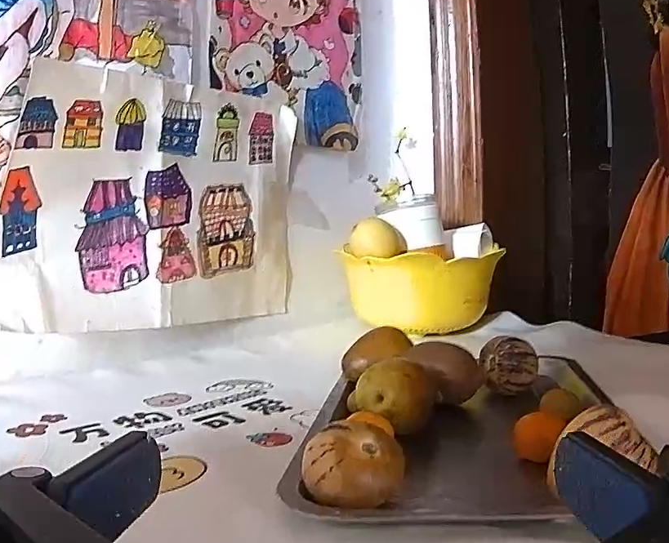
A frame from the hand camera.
Please estimate how far pixel column 574, row 347 lies from the greenish-yellow pear-shaped fruit at column 396, row 395. 34.0 centimeters.
depth from camera for the metal tray at column 457, row 479 32.3 centimeters.
From the camera's point of view, is the large striped melon-like fruit at column 351, row 465 more than 10 centimeters away? Yes or no? Yes.
please estimate depth for the white container at column 421, row 222 71.5 centimeters.
